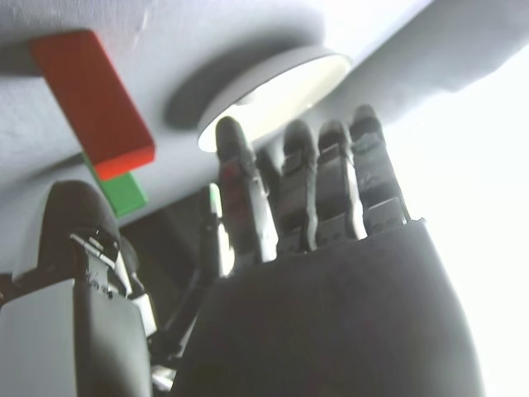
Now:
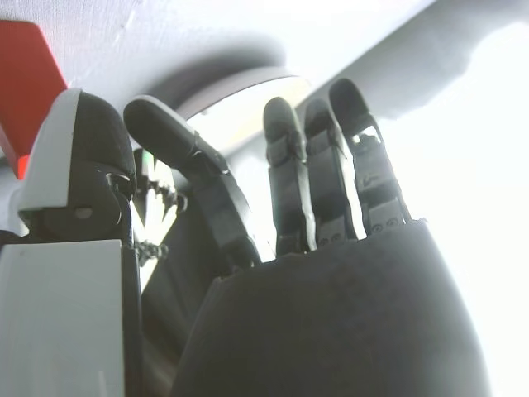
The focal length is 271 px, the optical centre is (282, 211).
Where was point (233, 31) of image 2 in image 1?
[259, 13]
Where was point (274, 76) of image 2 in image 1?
[311, 57]
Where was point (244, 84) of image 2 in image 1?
[275, 71]
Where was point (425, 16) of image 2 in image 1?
out of view
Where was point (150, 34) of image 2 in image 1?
[170, 31]
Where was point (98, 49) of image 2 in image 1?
[120, 54]
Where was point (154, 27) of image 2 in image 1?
[172, 24]
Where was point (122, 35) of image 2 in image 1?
[141, 37]
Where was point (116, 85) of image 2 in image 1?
[146, 86]
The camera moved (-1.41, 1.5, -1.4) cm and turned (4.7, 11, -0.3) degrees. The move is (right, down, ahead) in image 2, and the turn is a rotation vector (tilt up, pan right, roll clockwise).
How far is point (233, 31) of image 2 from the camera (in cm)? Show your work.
Match in image 1: (259, 13)
Lens distortion: small
Corrected for the turn = (259, 13) rotated by (-4.7, -11, 0.3) degrees = (209, 39)
Disparity in x = 209 - 233 = -24 px
Pixels from centre = 209 - 282 = -73 px
Depth = (focal length * move right - pixels from centre * move ahead) / disparity = (271 * (-1.41) - (-73) * (-1.4)) / (-24) = (-382.11 - 102.2) / (-24) = -484.31 / (-24) = 20.2 cm
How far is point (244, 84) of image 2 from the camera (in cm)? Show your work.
Match in image 1: (275, 71)
Lens distortion: small
Corrected for the turn = (275, 71) rotated by (-4.7, -11, 0.3) degrees = (224, 95)
Disparity in x = 224 - 244 = -20 px
Pixels from centre = 224 - 282 = -58 px
Depth = (focal length * move right - pixels from centre * move ahead) / disparity = (271 * (-1.41) - (-58) * (-1.4)) / (-20) = (-382.11 - 81.2) / (-20) = -463.31 / (-20) = 23.2 cm
